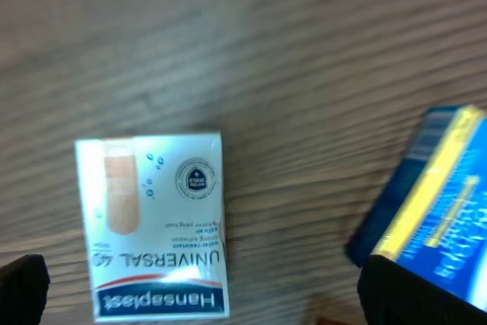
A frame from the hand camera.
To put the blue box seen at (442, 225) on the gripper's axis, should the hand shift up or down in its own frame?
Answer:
Down.
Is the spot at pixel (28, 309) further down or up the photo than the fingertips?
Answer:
Down.
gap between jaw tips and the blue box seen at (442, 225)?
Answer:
17 centimeters.
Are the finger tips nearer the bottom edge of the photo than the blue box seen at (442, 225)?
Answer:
Yes.
